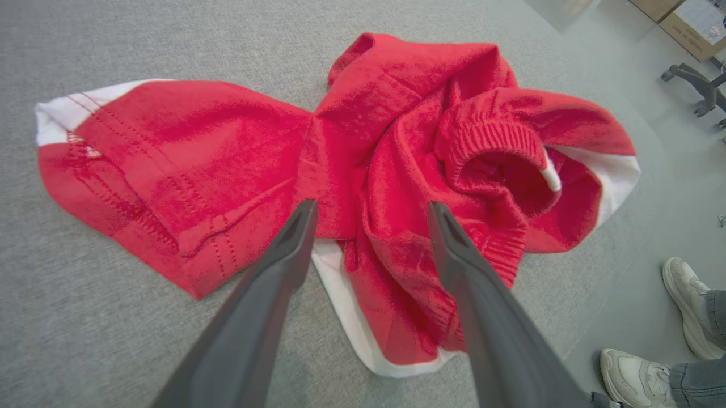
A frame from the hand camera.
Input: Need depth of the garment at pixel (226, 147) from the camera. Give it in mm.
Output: ~139 mm
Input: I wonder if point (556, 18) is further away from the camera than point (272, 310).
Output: yes
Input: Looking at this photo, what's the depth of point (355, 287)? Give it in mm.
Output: ~136 mm
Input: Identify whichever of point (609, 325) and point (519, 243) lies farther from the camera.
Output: point (609, 325)
